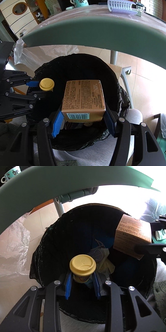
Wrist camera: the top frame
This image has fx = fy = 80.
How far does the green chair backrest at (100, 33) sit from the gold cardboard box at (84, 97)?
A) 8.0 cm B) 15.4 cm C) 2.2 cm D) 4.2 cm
A)

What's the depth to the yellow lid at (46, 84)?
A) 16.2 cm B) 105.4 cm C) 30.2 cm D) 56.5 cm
A)

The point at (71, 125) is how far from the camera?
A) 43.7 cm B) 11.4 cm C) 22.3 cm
C)

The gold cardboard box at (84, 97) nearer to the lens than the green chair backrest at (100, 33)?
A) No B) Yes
A)

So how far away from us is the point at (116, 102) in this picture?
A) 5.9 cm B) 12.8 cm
B)

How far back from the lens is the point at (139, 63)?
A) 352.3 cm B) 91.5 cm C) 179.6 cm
B)

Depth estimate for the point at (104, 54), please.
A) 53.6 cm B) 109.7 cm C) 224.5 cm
B)

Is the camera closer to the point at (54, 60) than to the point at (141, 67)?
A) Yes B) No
A)

